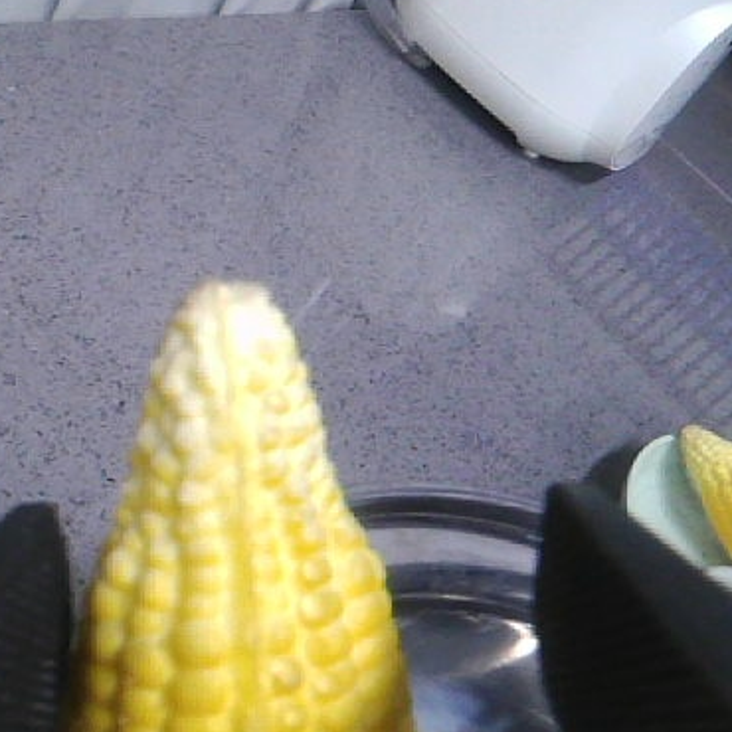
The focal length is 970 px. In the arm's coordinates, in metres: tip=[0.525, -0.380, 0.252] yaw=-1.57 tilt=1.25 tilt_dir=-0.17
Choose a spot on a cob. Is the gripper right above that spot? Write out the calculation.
Cob: pixel (246, 685)
Where the gripper would land: (299, 553)
Error right in the picture ≈ -0.009 m
Error up in the picture ≈ -0.022 m
Picture right, in the arm's axes = (cos(yaw), sin(yaw)) = (cos(-1.57), sin(-1.57)) = (0.001, -1.000)
Picture up, in the arm's axes = (-sin(yaw), cos(yaw)) = (1.000, 0.001)
Move = error right × picture right + error up × picture up = -0.009 × (0.001, -1.000) + (-0.022) × (1.000, 0.001) = (-0.022, 0.009) m
Goal = tip + move = (0.525, -0.380) + (-0.022, 0.009) = (0.503, -0.371) m
Distance to move = √((-0.022)² + 0.009²) = 0.024 m
Lined up (within 0.02 m)? 0.024 ≥ 0.02, so no
